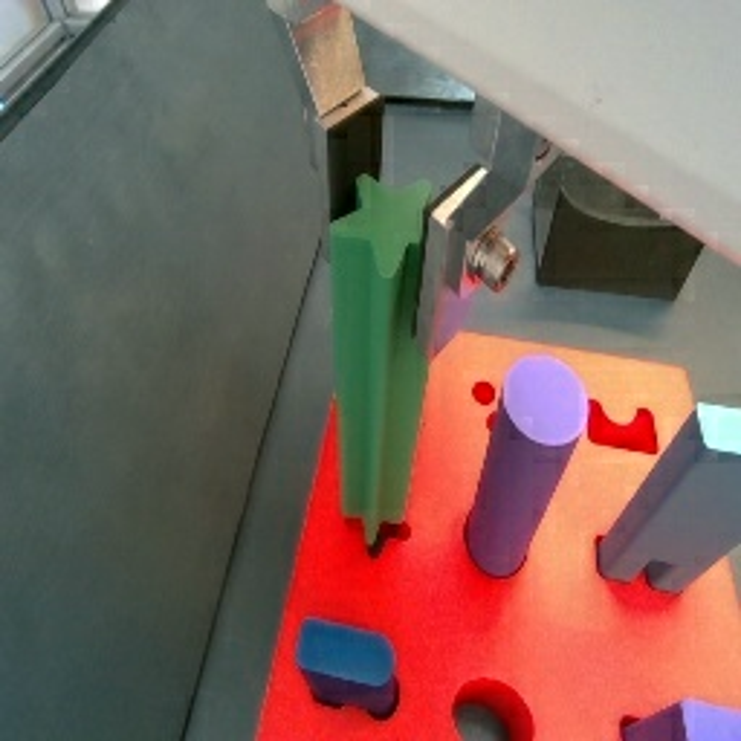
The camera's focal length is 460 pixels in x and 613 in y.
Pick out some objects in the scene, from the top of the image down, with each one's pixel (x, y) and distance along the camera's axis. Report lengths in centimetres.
1. purple cylinder: [542, 406]; 17.3 cm
2. gray arch-shaped block: [684, 516]; 19.0 cm
3. red board: [557, 646]; 22.5 cm
4. blue oval block: [343, 664]; 18.1 cm

